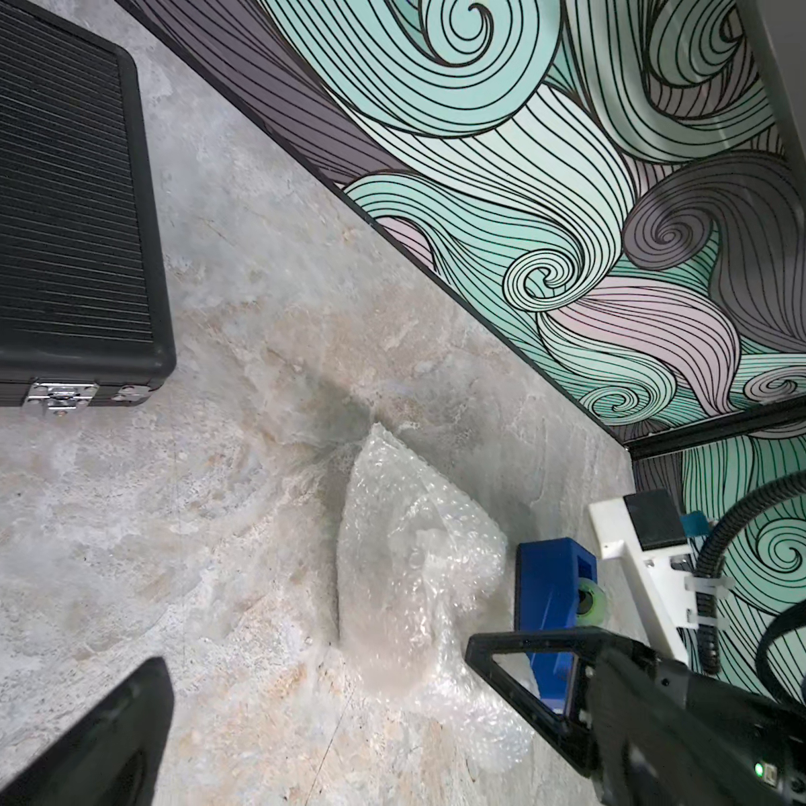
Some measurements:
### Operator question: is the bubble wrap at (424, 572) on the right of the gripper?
yes

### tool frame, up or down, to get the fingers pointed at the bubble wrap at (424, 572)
down

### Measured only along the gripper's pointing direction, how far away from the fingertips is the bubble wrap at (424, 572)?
about 14.8 cm

